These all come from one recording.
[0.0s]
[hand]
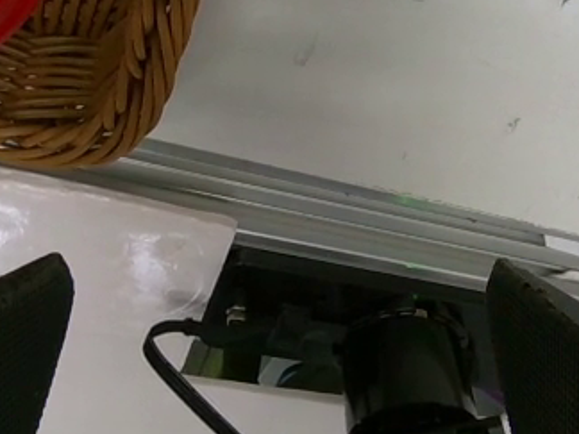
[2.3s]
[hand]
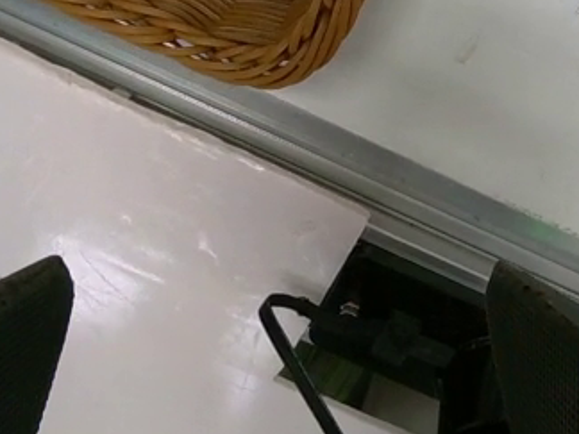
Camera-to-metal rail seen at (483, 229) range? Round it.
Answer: 34 cm
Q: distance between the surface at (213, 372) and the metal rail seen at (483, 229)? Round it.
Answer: 18 cm
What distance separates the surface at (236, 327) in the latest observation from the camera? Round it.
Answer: 39 cm
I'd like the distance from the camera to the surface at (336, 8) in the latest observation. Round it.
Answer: 23 cm
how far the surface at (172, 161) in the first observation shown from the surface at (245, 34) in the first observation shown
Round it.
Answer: 7 cm
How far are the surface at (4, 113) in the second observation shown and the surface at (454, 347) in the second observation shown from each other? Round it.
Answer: 26 cm
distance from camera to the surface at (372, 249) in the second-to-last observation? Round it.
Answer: 34 cm
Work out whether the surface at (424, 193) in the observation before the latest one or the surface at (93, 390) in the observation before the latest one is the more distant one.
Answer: The surface at (93, 390) in the observation before the latest one
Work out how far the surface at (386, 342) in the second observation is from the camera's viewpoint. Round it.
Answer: 37 cm
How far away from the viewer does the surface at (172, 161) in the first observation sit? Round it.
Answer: 30 cm
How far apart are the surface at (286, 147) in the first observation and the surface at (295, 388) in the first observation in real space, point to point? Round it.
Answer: 18 cm
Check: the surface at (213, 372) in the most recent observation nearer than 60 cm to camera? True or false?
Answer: True
